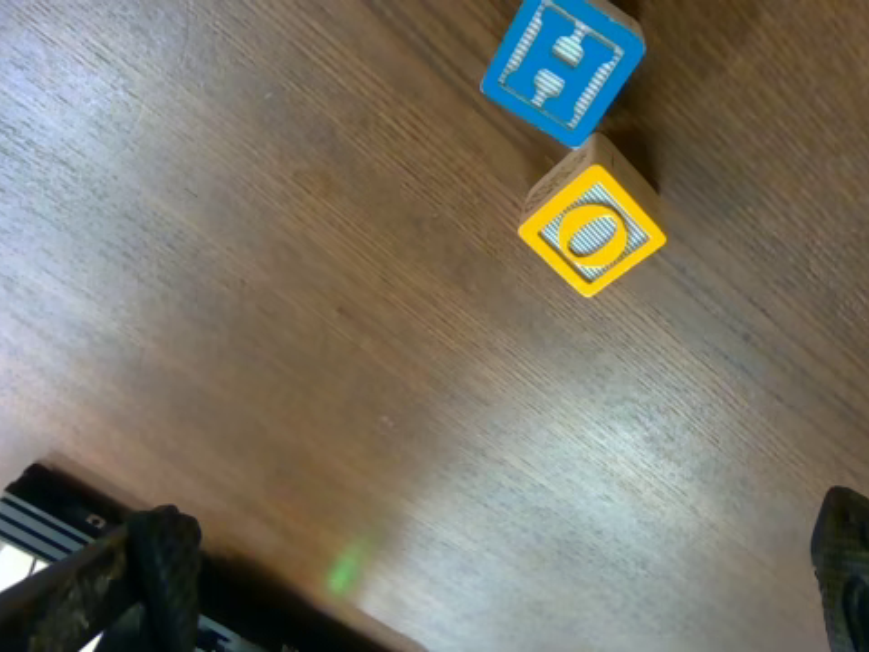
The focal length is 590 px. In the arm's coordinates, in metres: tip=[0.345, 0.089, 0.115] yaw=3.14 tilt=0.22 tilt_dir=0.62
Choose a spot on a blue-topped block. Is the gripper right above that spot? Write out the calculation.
Blue-topped block: pixel (569, 55)
Going straight down, the gripper lands at: (542, 269)
Error right in the image ≈ 0.004 m
Error up in the image ≈ 0.058 m
Image right, in the arm's axes = (cos(yaw), sin(yaw)) = (cos(3.14), sin(3.14)) = (-1.000, 0.002)
Image up, in the arm's axes = (-sin(yaw), cos(yaw)) = (-0.002, -1.000)
Move = error right · image right + error up · image up = 0.004 · (-1.000, 0.002) + 0.058 · (-0.002, -1.000) = (-0.004, -0.058) m
Target = tip + move = (0.345, 0.089) + (-0.004, -0.058) = (0.341, 0.031) m
Length of the move = √((-0.004)² + (-0.058)²) = 0.058 m
Lined up (within 0.02 m)? 0.058 ≥ 0.02, so no
